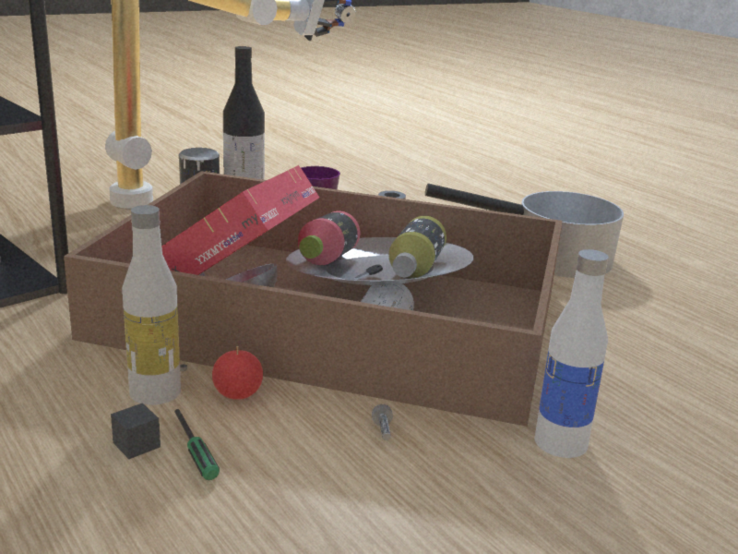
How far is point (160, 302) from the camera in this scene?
0.951 meters

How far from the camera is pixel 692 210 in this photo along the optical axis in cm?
176.4

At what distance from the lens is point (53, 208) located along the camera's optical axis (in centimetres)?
120.0

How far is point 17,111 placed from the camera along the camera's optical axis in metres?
1.193

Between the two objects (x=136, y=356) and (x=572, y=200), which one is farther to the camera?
(x=572, y=200)

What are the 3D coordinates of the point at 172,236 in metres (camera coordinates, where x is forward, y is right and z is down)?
(1.347, -0.311, -0.063)

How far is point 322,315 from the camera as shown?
3.331 feet

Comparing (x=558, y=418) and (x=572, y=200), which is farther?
(x=572, y=200)

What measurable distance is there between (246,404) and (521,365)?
32.5 cm

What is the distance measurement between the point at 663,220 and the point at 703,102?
1.289 m

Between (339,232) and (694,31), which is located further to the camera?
(694,31)

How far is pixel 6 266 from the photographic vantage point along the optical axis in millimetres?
1302

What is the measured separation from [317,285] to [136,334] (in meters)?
0.405

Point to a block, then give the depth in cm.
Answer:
(136, 430), 89.5 cm

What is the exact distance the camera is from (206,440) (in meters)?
0.940

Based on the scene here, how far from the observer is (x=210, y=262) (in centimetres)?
108.2

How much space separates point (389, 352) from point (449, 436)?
12.0 centimetres

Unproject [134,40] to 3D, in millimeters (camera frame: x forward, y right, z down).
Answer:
(1495, -411, -414)
